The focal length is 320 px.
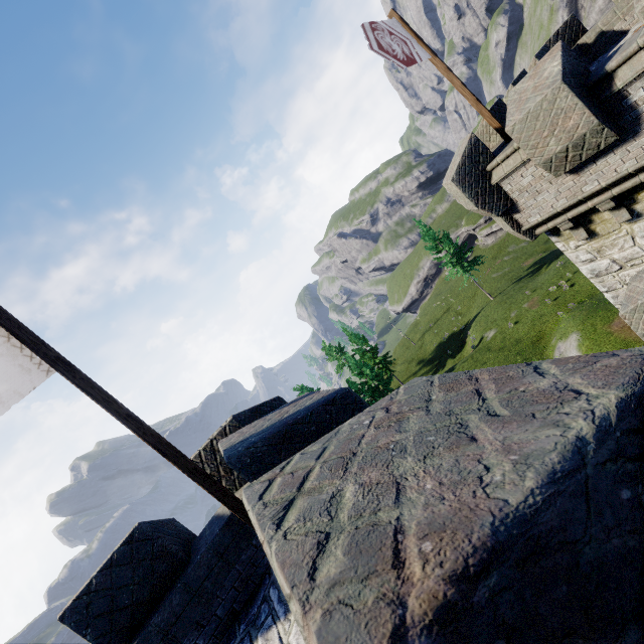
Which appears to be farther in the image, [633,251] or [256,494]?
[633,251]

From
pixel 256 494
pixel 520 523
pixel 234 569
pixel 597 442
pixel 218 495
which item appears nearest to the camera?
pixel 520 523

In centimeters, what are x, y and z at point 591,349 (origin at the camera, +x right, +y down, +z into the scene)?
(1800, 185, 2153)

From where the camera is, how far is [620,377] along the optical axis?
944 millimetres

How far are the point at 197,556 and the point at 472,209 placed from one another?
1108cm

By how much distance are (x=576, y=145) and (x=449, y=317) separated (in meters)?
50.3

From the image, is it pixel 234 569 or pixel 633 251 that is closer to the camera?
pixel 234 569

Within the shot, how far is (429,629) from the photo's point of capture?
538mm

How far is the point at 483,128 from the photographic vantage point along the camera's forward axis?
1048 centimetres

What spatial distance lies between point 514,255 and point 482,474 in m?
61.6

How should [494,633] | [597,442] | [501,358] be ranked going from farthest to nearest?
[501,358] > [597,442] > [494,633]

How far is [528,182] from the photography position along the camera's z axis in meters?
8.73

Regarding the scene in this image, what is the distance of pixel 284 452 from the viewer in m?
2.90

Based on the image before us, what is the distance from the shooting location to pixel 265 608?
14.3ft

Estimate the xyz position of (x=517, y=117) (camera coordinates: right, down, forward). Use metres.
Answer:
(4.53, -4.74, 7.45)

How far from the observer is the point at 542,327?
30531mm

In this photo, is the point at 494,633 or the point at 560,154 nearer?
the point at 494,633

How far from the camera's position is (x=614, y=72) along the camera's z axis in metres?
6.45

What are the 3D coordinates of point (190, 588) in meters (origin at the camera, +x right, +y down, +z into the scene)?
(-1.86, 3.77, 4.57)

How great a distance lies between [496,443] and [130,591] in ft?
19.5

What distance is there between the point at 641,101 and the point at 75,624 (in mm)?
13020

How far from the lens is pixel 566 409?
36.4 inches

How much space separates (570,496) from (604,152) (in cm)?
986
